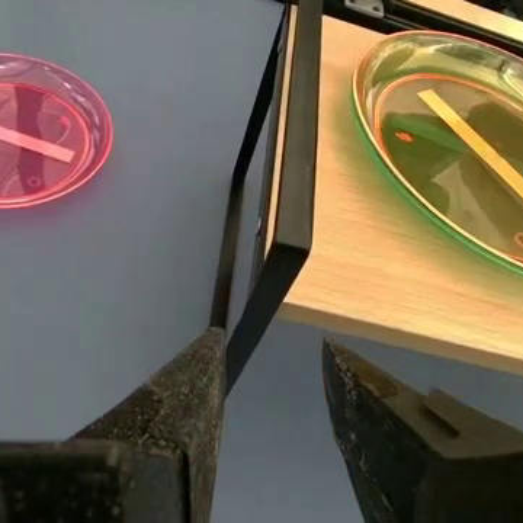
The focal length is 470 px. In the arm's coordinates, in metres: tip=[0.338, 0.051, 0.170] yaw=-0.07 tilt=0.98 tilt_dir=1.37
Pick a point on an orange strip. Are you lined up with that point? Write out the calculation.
Orange strip: at (488, 154)
Going straight down, the gripper lands at: (176, 483)
Offset right in the picture ≈ 0.127 m
Offset up in the picture ≈ 0.126 m
Picture right, in the arm's axes = (cos(yaw), sin(yaw)) = (cos(-0.07), sin(-0.07)) = (0.998, -0.070)
Picture up, in the arm's axes = (-sin(yaw), cos(yaw)) = (0.070, 0.998)
Move = offset right × picture right + offset up × picture up = 0.127 × (0.998, -0.070) + 0.126 × (0.070, 0.998) = (0.136, 0.117) m
Target = tip + move = (0.338, 0.051) + (0.136, 0.117) = (0.474, 0.168) m
Distance to move = √(0.136² + 0.117²) = 0.179 m
Lined up (within 0.02 m)? 0.179 ≥ 0.02, so no
